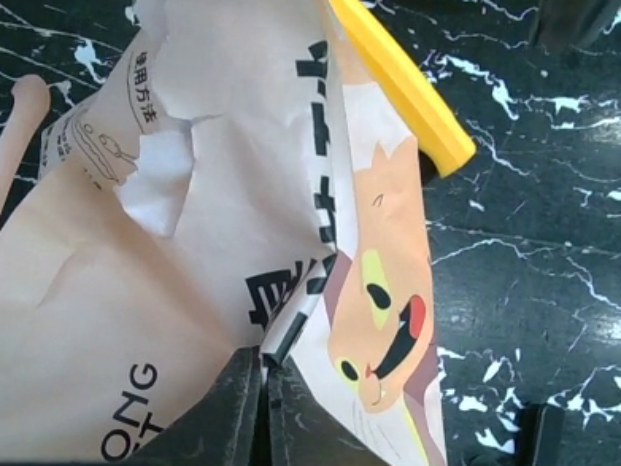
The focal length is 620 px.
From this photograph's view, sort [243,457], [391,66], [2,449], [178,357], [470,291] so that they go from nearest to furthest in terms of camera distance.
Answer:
[243,457] → [2,449] → [178,357] → [391,66] → [470,291]

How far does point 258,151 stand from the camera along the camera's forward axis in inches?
5.21

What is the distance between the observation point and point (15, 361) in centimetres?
13.5

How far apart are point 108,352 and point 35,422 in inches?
0.88

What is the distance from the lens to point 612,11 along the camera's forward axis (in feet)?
0.357

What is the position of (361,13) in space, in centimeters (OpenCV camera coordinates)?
(2.2, -9.7, 28.5)

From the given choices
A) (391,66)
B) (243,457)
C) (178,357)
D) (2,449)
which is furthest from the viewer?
(391,66)

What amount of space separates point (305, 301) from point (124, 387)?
0.157 ft

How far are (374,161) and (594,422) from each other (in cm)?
21.1

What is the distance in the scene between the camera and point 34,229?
0.505 ft

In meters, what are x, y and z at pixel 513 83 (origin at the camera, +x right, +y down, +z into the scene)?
(0.108, -0.079, 0.344)

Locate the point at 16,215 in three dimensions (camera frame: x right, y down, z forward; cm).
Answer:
(-7.5, -0.5, 15.4)

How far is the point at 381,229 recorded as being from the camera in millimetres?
198

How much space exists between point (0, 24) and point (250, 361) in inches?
9.10

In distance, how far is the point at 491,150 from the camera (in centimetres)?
33.3

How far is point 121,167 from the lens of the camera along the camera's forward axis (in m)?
0.167

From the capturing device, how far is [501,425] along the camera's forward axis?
304mm

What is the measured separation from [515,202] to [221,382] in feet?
0.824

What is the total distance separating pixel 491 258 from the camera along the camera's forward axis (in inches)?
12.62

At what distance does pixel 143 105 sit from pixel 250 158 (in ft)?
0.158

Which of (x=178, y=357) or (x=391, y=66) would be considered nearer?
(x=178, y=357)

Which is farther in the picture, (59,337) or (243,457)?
(59,337)

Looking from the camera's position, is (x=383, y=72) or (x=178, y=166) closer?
(x=178, y=166)
